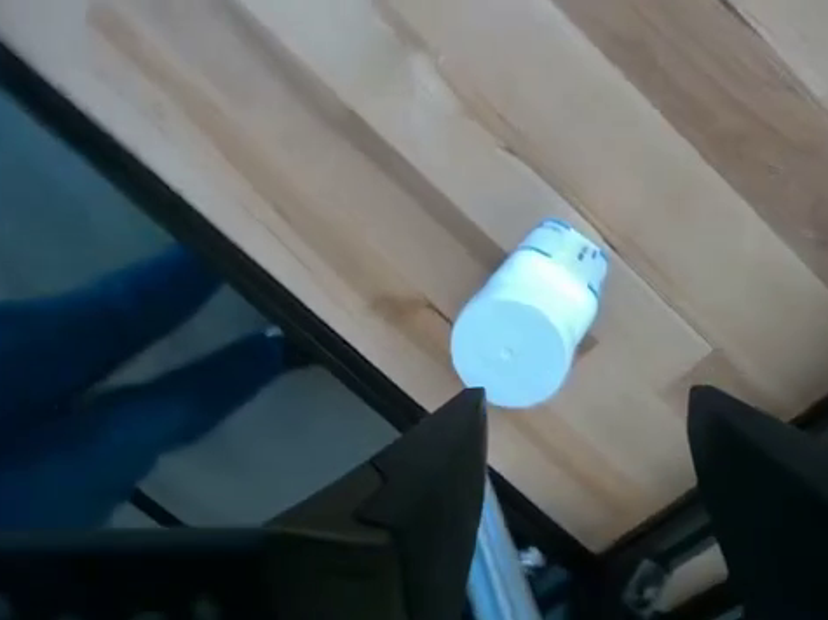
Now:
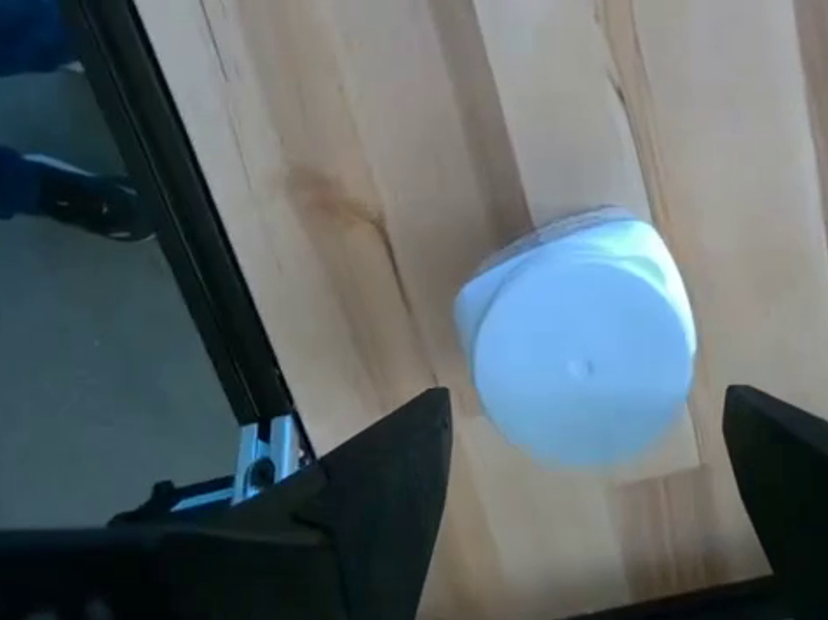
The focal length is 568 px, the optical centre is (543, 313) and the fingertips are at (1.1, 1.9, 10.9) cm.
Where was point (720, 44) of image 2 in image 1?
[550, 83]
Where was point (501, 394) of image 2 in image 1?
[481, 383]
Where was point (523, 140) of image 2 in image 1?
[475, 212]
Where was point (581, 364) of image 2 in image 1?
[509, 356]
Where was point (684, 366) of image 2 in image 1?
[558, 341]
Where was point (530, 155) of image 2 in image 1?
[482, 217]
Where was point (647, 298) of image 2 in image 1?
[525, 313]
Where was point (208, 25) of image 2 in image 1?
[285, 246]
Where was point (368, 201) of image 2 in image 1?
[416, 296]
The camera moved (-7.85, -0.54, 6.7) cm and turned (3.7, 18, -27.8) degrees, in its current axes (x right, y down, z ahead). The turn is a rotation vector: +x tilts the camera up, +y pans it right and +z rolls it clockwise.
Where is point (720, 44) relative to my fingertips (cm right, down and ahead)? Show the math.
Same point in image 1: (550, 83)
Lens distortion: small
Corrected for the turn = (550, 83) rotated by (-3.7, -18, 27.8) degrees = (475, 107)
Disparity in x = 475 - 720 = -245 px
Pixels from centre = 475 - 543 = -68 px
Depth = (focal length * move right - pixels from centre * move ahead) / disparity = (568 * (-7.85) - (-68) * 6.7) / (-245) = (-4458.8 - (-455.6)) / (-245) = -4003.2 / (-245) = 16.3 cm
Right of the camera = (x - centre x) * depth / focal length = (720 - 543) * 16.3 / 568 = 5.1 cm
Down from the camera = (y - centre y) * depth / focal length = (44 - 313) * 16.3 / 568 = -7.7 cm
Offset = (right, down, depth) - fingertips = (5.1, -7.7, 16.3) - (1.1, 1.9, 10.9) = (4.0, -9.6, 5.4) cm
Between the fingers? no
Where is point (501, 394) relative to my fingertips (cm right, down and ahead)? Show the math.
Same point in image 1: (481, 383)
Lens distortion: small
Corrected for the turn = (481, 383) rotated by (-3.7, -18, 27.8) degrees = (254, 341)
Disparity in x = 254 - 501 = -247 px
Pixels from centre = 254 - 543 = -289 px
Depth = (focal length * move right - pixels from centre * move ahead) / disparity = (568 * (-7.85) - (-289) * 6.7) / (-247) = (-4458.8 - (-1936.3)) / (-247) = -2522.5 / (-247) = 10.2 cm
Right of the camera = (x - centre x) * depth / focal length = (501 - 543) * 10.2 / 568 = -0.8 cm
Down from the camera = (y - centre y) * depth / focal length = (394 - 313) * 10.2 / 568 = 1.5 cm
Offset = (right, down, depth) - fingertips = (-0.8, 1.5, 10.2) - (1.1, 1.9, 10.9) = (-1.9, -0.4, -0.7) cm
Between the fingers? yes
